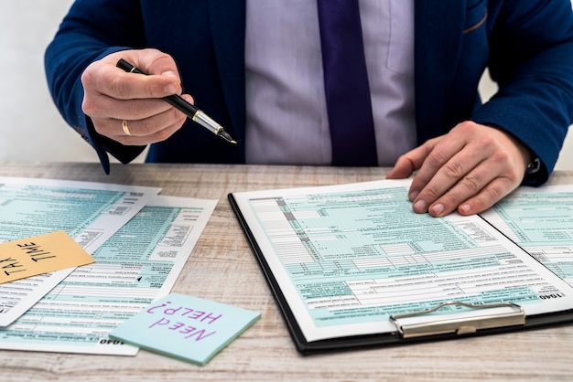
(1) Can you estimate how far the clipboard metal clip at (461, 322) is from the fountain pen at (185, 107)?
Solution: About 11.8 in.
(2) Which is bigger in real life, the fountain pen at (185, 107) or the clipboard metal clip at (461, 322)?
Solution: The fountain pen.
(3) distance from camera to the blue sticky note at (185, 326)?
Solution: About 27.4 in.
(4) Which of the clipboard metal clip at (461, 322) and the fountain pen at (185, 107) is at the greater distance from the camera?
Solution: The fountain pen.
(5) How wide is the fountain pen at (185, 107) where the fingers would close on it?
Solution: About 0.4 in.
